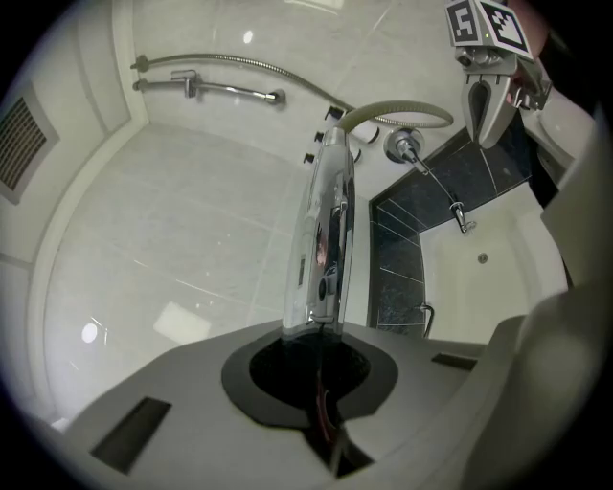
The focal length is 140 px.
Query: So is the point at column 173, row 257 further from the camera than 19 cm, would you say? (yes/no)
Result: yes
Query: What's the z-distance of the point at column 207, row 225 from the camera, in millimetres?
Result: 379 mm
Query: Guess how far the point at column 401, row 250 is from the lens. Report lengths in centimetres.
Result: 68.8 cm
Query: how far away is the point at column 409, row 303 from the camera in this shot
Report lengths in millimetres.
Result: 589 mm
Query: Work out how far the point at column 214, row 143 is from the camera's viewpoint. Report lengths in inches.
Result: 18.7 in
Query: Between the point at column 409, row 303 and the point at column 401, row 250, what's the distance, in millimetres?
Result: 279 mm
